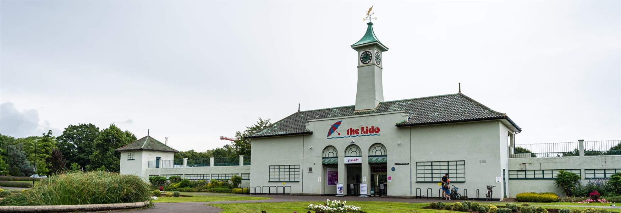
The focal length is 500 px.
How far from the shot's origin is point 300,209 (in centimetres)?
1816

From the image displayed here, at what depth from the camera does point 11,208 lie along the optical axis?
41.8ft

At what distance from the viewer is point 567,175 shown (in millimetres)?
27812

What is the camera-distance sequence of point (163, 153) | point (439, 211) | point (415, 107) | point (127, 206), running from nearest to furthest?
point (127, 206) < point (439, 211) < point (415, 107) < point (163, 153)

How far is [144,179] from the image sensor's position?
16516 millimetres

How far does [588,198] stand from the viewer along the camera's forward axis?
84.8 feet

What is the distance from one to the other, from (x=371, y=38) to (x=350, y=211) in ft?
69.2

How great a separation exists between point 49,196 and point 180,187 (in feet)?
101

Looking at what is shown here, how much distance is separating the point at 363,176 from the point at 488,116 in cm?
889

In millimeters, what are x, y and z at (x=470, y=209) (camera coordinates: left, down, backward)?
(-6293, 4058, -19656)

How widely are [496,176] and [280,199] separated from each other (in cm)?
1236

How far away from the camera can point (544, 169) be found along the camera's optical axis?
2906 centimetres

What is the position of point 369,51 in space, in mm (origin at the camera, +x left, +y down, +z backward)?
(-4212, -3908, -35594)

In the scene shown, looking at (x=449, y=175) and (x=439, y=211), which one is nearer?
(x=439, y=211)

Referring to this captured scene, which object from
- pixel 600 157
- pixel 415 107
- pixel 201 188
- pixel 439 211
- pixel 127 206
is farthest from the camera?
pixel 201 188

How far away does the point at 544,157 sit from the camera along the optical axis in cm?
2919

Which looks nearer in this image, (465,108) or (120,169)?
(465,108)

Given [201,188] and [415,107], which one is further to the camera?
[201,188]

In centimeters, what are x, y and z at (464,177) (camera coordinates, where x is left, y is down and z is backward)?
(-917, 421, -2969)

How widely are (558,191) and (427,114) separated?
859cm

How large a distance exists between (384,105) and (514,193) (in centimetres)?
1033

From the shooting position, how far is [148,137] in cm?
5231

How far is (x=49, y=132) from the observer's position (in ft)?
261
